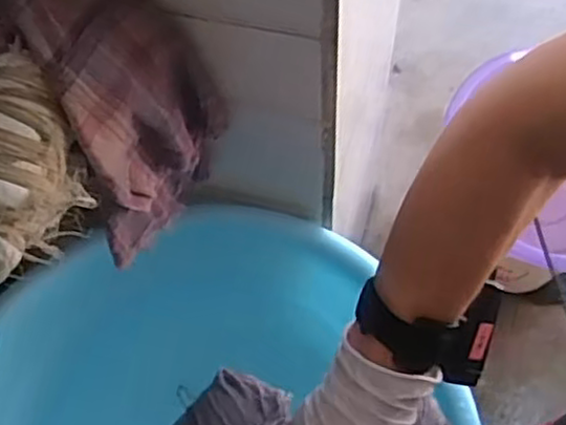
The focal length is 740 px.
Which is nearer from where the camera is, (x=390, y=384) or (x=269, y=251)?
(x=390, y=384)

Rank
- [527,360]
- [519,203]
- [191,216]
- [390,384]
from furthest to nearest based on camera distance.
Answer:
[527,360] → [191,216] → [390,384] → [519,203]

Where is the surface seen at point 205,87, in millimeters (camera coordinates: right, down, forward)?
(-51, -84, 494)

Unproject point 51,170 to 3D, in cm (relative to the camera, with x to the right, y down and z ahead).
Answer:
(-12.1, -2.2, 39.1)

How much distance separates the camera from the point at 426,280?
1.343ft

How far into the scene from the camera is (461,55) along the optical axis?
1.503 m

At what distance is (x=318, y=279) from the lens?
0.686m

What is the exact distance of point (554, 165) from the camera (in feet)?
1.204

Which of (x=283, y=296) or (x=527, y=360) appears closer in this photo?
(x=283, y=296)

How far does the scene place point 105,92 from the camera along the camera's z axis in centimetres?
40.3

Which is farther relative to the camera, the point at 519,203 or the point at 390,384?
the point at 390,384

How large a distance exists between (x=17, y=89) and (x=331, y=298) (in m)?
0.387

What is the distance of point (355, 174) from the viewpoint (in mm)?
1417

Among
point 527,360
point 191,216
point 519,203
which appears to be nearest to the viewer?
point 519,203

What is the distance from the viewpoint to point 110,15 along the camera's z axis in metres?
0.403

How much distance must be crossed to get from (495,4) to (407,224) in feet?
4.244

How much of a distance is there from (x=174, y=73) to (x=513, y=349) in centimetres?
99.7

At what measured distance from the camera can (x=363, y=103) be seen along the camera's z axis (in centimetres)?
140.4

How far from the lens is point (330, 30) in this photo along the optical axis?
419 mm

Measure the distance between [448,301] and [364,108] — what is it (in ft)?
3.384

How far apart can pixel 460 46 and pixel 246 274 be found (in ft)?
3.250

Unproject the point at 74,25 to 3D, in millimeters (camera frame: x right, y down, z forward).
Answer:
(-109, -98, 387)

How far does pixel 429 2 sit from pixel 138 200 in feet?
4.006
